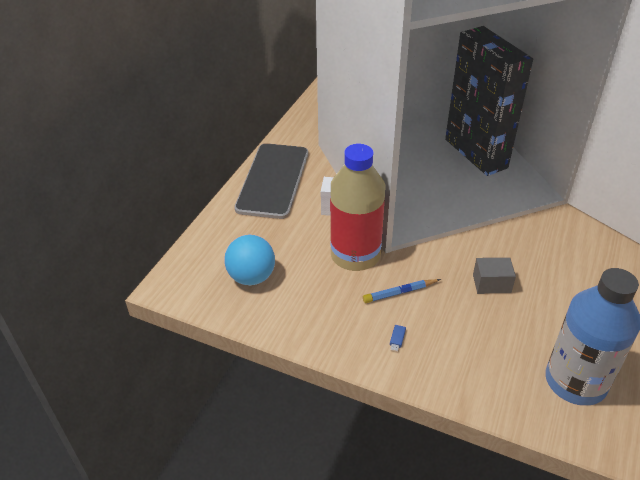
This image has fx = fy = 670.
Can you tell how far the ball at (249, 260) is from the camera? 0.725 m
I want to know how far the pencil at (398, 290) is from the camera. 0.745 m
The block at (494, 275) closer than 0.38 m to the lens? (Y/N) N
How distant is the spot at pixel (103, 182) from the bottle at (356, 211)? 0.483 m
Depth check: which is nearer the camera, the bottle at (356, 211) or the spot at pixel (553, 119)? The bottle at (356, 211)
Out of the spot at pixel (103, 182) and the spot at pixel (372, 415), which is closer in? The spot at pixel (103, 182)
